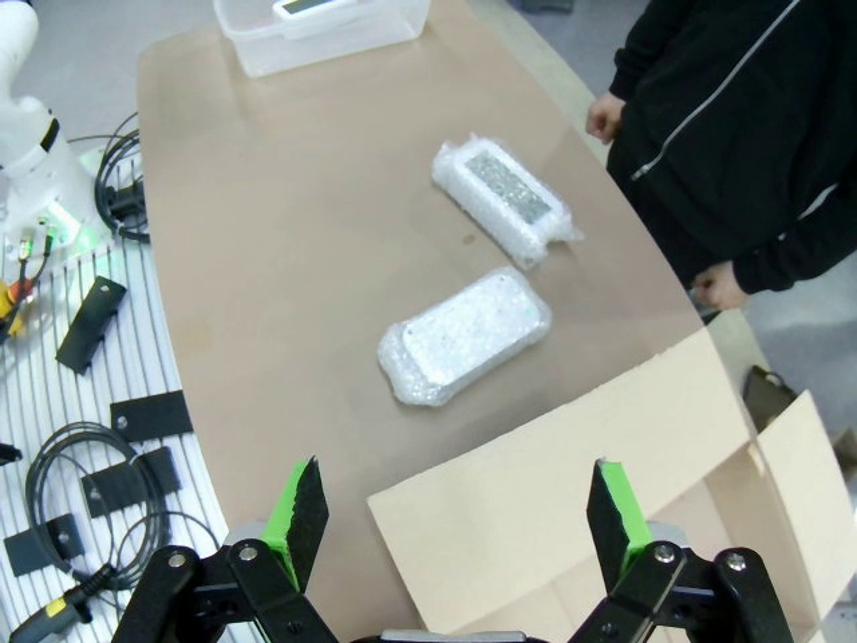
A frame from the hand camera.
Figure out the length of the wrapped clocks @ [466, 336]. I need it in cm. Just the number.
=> 17.3
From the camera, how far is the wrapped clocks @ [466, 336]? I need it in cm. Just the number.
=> 45.8
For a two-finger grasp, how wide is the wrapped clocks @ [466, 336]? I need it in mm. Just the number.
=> 80
